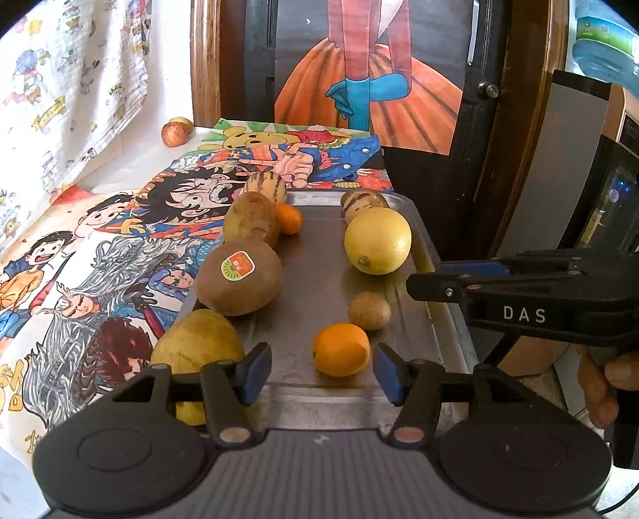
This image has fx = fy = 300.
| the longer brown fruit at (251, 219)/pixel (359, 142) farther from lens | pixel (359, 142) |
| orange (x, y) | (340, 349) |
